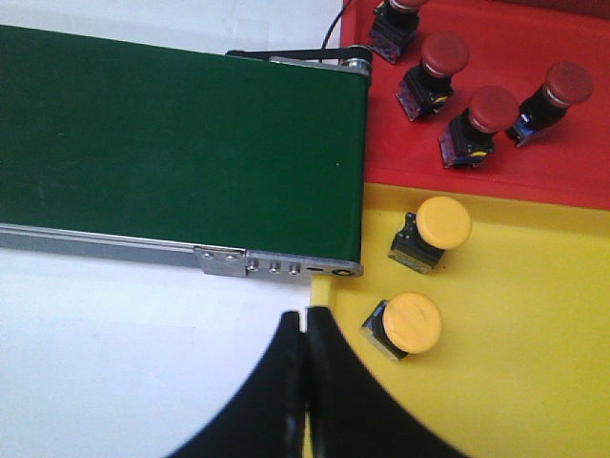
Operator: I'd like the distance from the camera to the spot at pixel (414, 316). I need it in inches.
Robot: The camera is 11.7 inches from the spot at pixel (414, 316).
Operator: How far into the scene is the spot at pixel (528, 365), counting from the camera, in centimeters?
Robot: Depth: 36.7 centimeters.
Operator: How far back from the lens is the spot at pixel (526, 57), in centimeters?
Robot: About 47.0 centimeters.
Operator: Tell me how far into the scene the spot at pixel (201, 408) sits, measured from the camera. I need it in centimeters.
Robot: Close to 33.8 centimeters.
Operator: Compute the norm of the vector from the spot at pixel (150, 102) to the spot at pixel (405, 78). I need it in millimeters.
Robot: approx 215 millimeters
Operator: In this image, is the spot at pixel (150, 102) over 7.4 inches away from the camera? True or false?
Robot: true
